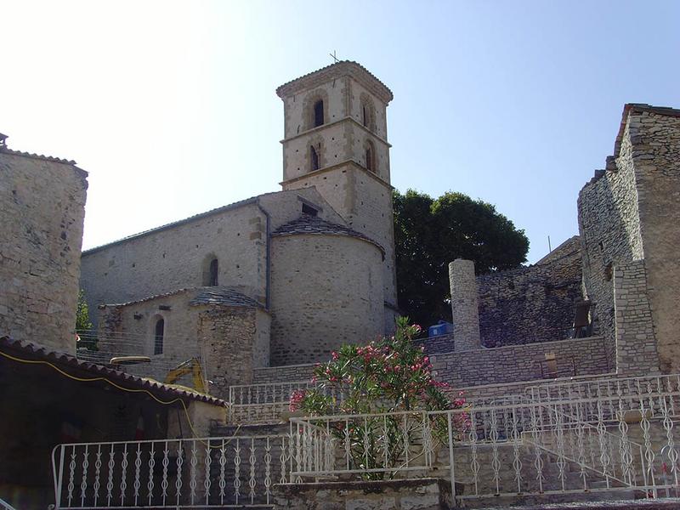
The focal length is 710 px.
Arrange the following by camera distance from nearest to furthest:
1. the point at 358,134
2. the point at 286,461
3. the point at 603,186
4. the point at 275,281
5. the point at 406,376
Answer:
the point at 406,376 < the point at 286,461 < the point at 603,186 < the point at 275,281 < the point at 358,134

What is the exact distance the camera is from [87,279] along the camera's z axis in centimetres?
2927

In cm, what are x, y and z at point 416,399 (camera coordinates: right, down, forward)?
(113, 216, 1062)

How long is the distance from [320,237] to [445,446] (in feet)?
50.2

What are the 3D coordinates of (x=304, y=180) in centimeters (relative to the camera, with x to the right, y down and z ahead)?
(-165, -348, 3334)

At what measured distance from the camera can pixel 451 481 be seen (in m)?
7.80

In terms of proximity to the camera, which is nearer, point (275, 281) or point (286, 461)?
point (286, 461)

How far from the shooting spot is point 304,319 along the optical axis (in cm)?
2448

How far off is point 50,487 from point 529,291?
70.6 ft

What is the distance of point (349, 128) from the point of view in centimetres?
3294

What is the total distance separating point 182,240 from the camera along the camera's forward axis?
86.9 ft

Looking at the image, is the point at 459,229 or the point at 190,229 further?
the point at 459,229

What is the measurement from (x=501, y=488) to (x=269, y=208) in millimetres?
16868

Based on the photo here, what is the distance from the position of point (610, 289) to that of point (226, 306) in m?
11.0

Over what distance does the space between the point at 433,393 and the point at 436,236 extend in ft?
88.4

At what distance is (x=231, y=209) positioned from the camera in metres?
25.5

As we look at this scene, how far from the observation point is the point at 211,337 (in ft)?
66.3

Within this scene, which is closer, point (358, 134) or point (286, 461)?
point (286, 461)

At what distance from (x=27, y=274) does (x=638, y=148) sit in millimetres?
14477

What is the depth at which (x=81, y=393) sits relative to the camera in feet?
44.1

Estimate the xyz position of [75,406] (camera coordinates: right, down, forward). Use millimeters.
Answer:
(-4892, 2803, 13164)

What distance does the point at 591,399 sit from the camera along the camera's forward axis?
326 inches

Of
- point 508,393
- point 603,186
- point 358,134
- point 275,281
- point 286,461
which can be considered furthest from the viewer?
point 358,134
